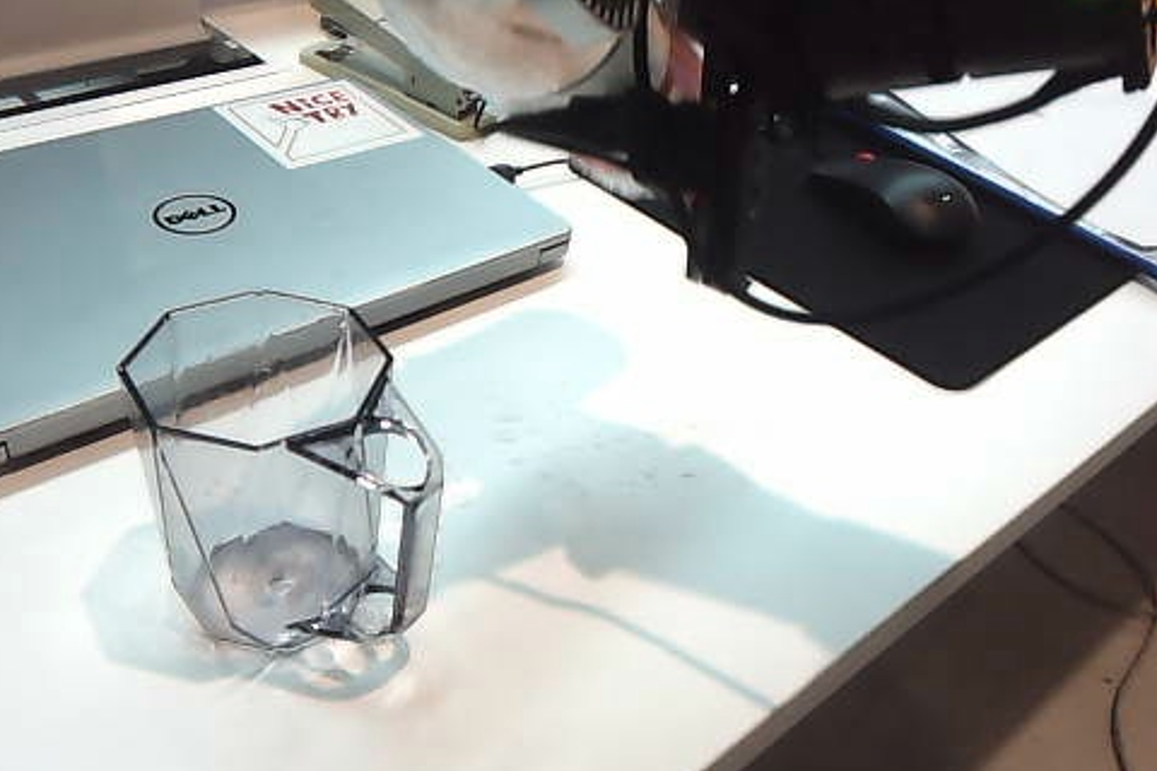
> Would shoving the mouse rightward bring it closer to the middle of the picture?
no
> Which way, right or left, is the wrong direction to pan the camera to centre the mouse?
left
